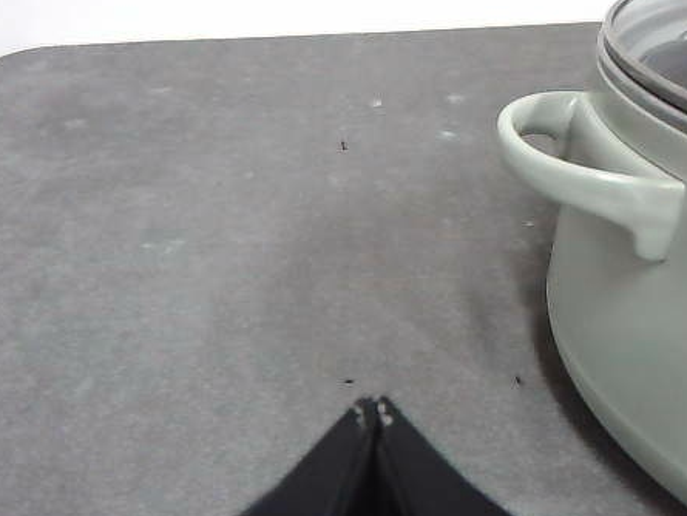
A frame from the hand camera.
1. What's the range from the camera to the surface at (579, 34)?
69.6 cm.
2. Which is farther away in this picture, the surface at (417, 65) or the surface at (684, 22)?
The surface at (417, 65) is further away.
3. Find the distance between the surface at (116, 334) and the camera.
It's roughly 33.7 cm from the lens.
4. So how far away from us is the surface at (666, 162) in this picture?
Close to 18.9 cm.
5. Compared with the surface at (619, 263), is the surface at (312, 495) closer to the camera? (yes/no)
yes
